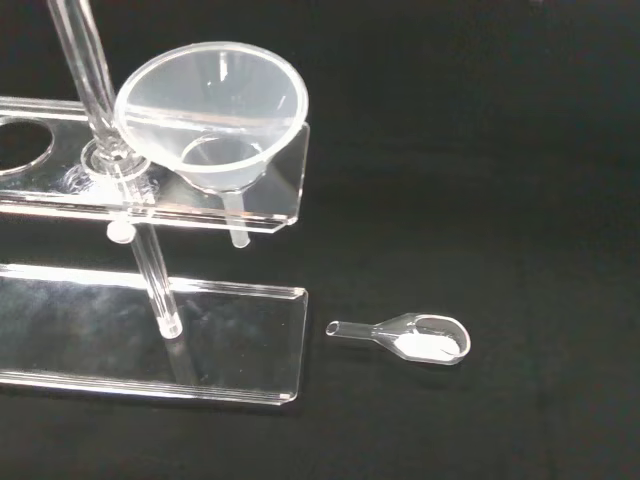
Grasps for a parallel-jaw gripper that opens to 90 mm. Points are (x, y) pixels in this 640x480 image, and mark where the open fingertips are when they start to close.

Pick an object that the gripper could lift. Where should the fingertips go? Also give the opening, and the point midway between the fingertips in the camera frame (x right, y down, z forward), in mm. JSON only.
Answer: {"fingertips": [[411, 363], [427, 308]], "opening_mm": 51, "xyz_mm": [74, 71, 463]}

